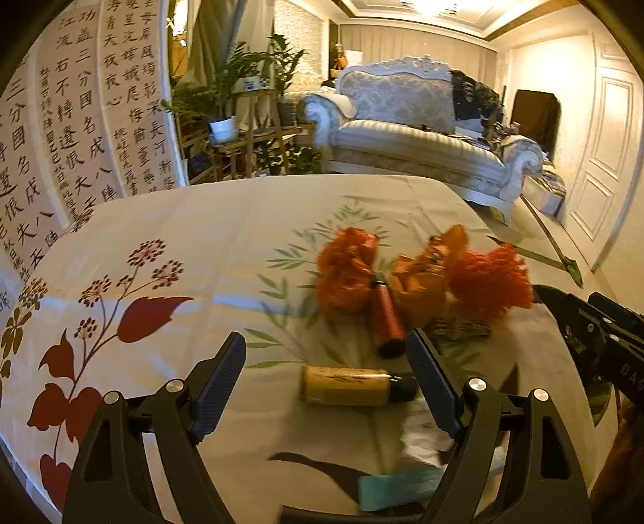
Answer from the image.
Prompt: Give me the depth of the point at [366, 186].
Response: Approximately 372 millimeters.

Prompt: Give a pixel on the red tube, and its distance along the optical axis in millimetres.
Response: [387, 319], 165 millimeters

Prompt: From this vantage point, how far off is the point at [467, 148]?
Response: Approximately 1351 millimeters.

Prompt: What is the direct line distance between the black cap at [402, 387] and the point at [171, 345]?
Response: Approximately 173 millimeters.

